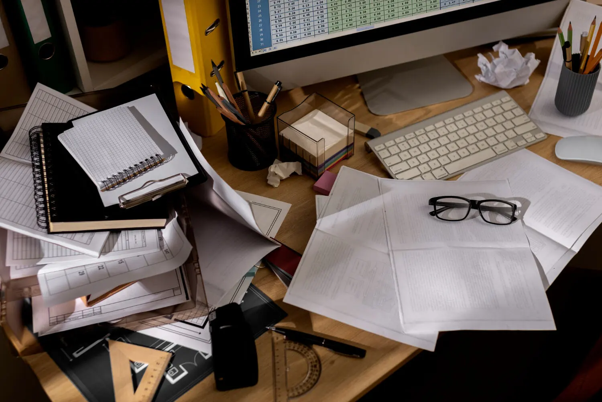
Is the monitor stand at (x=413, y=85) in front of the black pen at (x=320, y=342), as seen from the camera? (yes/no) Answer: No.
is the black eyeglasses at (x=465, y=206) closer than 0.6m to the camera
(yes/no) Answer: No.
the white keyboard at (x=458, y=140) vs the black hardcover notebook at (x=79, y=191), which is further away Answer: The white keyboard.
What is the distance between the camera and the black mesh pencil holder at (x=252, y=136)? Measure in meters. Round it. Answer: 1.28m.
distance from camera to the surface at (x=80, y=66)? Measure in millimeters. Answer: 1310mm.
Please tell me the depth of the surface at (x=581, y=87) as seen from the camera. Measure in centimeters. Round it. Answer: 137cm.
